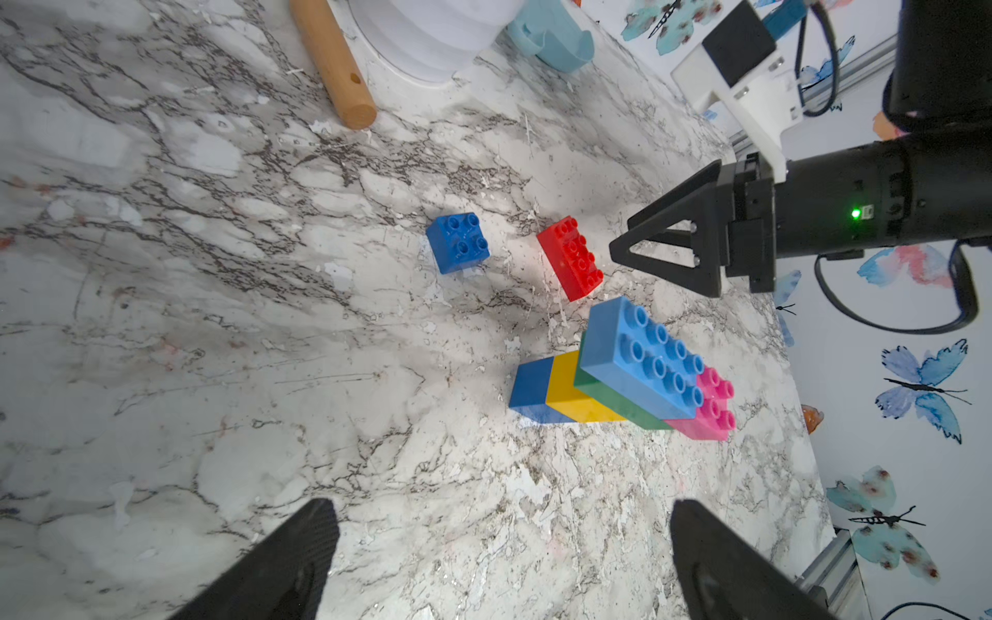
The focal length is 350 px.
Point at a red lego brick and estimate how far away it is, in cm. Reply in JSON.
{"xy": [571, 258], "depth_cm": 29.7}
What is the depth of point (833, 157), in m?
0.186
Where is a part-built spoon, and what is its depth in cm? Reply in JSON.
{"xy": [639, 370], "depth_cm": 15.3}
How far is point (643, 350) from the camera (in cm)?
15.0
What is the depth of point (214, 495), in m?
0.148
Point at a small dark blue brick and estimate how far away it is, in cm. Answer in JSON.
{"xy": [457, 243], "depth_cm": 22.5}
